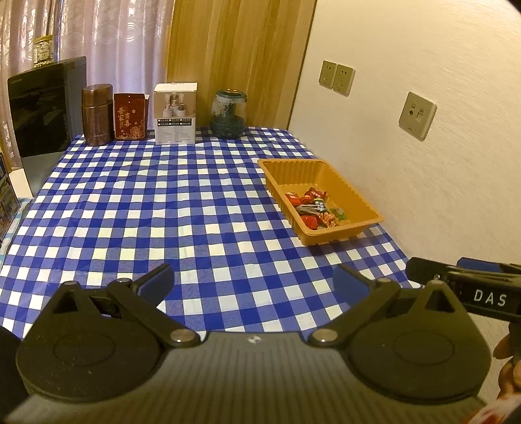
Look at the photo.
**Question:** How wide is the dark green jar, for grasping purposes? I need it in millimeters.
**Answer:** 120 mm or so.

